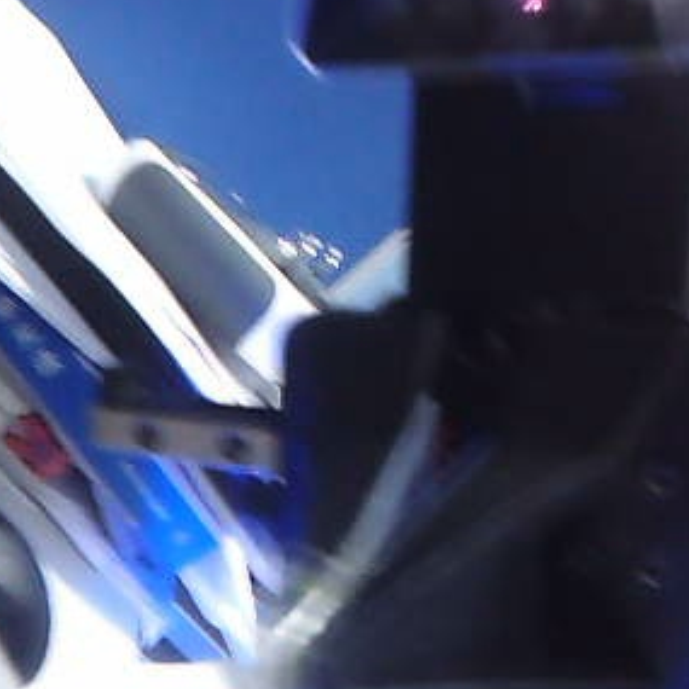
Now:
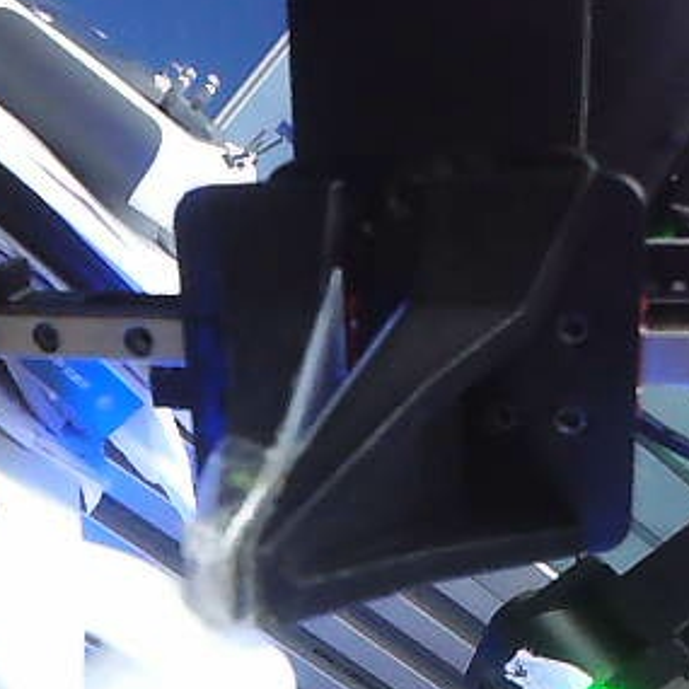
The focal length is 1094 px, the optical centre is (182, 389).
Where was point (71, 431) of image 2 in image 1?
[143, 562]
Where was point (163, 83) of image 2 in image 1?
[287, 248]
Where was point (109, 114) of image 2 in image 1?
[232, 268]
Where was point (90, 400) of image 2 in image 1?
[167, 533]
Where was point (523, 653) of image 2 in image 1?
out of view
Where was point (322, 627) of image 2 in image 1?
out of view
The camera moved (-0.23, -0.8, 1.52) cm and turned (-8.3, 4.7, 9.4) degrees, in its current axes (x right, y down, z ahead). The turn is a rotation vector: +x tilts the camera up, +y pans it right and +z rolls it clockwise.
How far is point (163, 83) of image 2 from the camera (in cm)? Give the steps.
Match in image 1: (287, 248)
Lens distortion: small
Without the rotation = (287, 248) rotated by (8.3, -4.7, -9.4) degrees = (161, 76)
Disparity in y = 76 − 83 = -7 px, too small to triangulate
Depth ≈ 56.0 cm
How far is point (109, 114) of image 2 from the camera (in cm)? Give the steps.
Match in image 1: (232, 268)
Lens distortion: small
Without the rotation = (232, 268) rotated by (8.3, -4.7, -9.4) degrees = (108, 105)
Disparity in y = 105 − 114 = -9 px, too small to triangulate
Depth ≈ 48.5 cm
